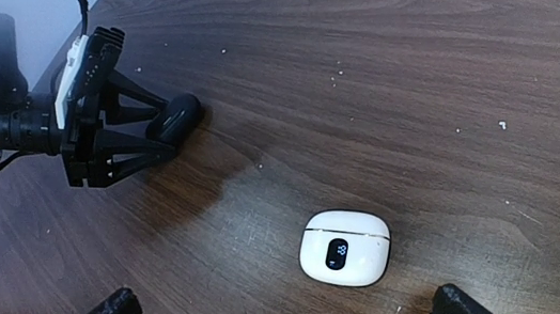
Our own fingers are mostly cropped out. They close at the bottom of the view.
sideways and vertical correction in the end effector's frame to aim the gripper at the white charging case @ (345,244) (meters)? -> 0.035 m right and 0.058 m down.
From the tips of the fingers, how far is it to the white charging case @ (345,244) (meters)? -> Approx. 0.113 m.
